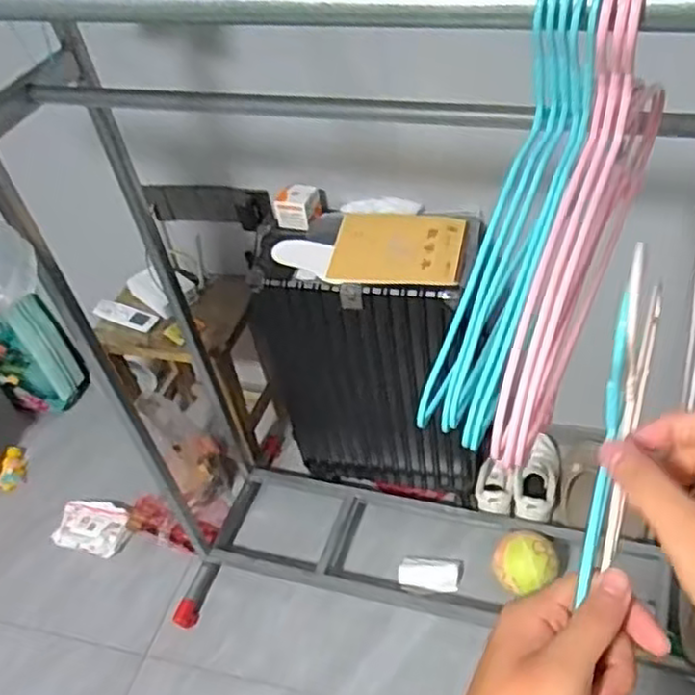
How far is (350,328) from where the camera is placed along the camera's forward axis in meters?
1.468

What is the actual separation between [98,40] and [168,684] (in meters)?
1.332

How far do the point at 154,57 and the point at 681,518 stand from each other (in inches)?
53.02

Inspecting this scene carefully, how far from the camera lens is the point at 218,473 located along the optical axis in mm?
1933

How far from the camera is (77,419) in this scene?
2244 millimetres

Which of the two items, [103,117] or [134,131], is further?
[134,131]

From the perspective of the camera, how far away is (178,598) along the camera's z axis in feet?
5.739

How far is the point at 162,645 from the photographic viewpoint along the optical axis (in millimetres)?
1670

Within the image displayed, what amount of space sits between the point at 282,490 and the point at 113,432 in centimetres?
61.2

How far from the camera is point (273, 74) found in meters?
1.476

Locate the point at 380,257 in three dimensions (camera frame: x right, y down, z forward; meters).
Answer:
(0.069, -0.178, 1.424)

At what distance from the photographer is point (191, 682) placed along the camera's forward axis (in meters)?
1.587

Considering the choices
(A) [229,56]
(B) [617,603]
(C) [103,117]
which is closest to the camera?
(B) [617,603]

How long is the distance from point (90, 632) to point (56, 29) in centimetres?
133.0

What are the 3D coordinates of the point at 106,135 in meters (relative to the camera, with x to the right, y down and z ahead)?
(-0.399, -0.352, 1.231)

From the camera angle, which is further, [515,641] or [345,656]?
[345,656]

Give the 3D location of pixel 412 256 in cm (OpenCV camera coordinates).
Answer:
(13.0, -17.7, 139.8)

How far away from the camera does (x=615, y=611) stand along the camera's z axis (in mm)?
335

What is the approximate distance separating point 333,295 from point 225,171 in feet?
1.506

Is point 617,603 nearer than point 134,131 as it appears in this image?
Yes

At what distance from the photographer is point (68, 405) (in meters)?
2.293

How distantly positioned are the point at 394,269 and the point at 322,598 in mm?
815

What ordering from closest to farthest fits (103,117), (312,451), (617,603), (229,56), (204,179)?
(617,603), (103,117), (229,56), (204,179), (312,451)
